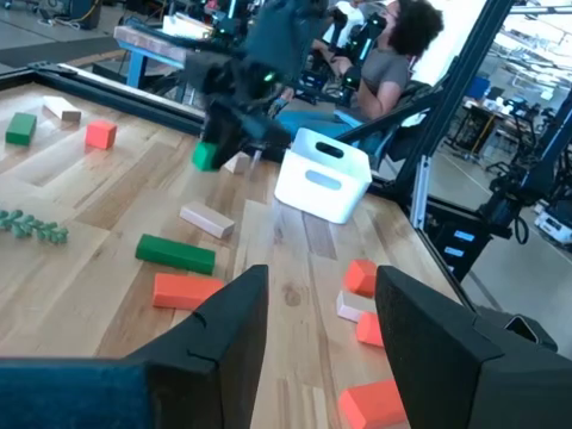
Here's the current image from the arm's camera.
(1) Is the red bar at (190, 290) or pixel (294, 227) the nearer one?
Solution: the red bar at (190, 290)
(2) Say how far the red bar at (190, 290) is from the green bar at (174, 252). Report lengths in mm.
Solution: ~58 mm
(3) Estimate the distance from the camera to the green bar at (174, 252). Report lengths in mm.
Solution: ~381 mm
